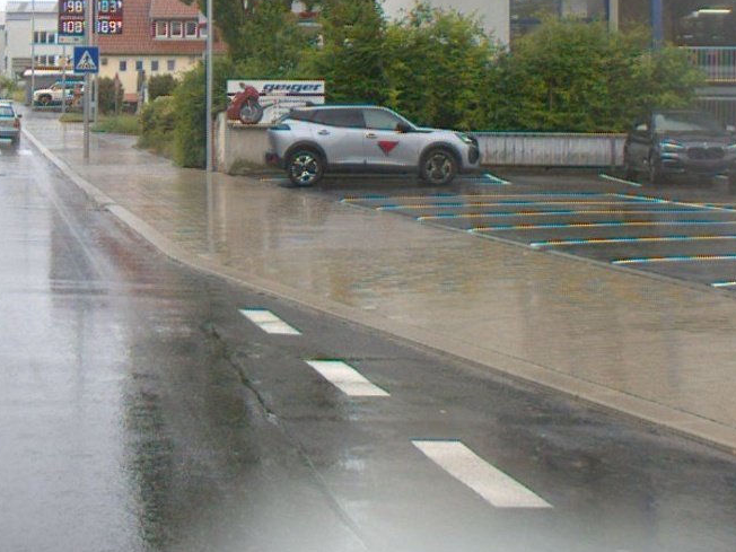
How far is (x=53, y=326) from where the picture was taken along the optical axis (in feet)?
172

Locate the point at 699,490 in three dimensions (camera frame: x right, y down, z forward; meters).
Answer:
(1.37, 0.85, 8.02)

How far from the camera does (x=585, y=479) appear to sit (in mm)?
8103

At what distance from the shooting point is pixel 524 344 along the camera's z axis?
1275cm

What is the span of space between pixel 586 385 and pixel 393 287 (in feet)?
17.4

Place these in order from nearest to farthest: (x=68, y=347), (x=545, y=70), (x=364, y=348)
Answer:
(x=364, y=348), (x=545, y=70), (x=68, y=347)

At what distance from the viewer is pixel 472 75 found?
41.5m

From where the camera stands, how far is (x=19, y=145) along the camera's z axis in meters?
64.6

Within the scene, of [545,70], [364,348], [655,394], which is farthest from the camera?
[545,70]

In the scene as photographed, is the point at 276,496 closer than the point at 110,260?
Yes

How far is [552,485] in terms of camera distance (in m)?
7.91

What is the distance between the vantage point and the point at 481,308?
48.7 ft

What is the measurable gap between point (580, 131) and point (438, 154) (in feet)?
20.7

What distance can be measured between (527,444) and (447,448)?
39 centimetres

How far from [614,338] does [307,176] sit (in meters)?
22.9

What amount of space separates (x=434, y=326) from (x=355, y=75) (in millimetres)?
28428

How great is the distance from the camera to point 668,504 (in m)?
7.67

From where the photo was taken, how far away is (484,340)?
42.5 ft

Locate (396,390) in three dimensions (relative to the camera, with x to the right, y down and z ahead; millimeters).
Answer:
(153, 614, 10637)

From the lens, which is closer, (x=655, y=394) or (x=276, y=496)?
(x=276, y=496)

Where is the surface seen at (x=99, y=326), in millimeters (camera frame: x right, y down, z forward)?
(-7757, 1446, 52769)

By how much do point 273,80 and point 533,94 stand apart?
590 cm

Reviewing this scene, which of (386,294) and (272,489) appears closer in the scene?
(272,489)
